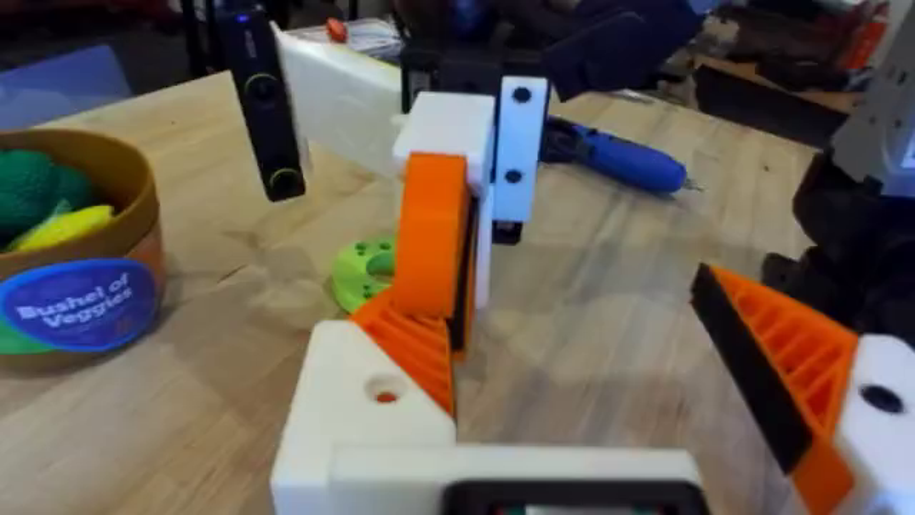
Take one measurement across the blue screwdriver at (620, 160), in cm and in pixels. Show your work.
Actual size ≈ 4.3 cm
Edges: (616, 177), (627, 140)
Apparent size = √((627 − 616)² + (177 − 140)²) = 39 px
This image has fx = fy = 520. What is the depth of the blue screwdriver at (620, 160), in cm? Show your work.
Distance from the camera = focal length × actual size ÷ apparent size = 520 × 4.3 ÷ 39 = 57.3 cm
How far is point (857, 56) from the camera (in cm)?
171.8
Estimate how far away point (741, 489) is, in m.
0.320
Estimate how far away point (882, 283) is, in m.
0.346
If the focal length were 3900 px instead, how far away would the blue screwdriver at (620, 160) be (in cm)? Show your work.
Distance from the camera = focal length × actual size ÷ apparent size = 3900 × 4.3 ÷ 39 = 430.0 cm
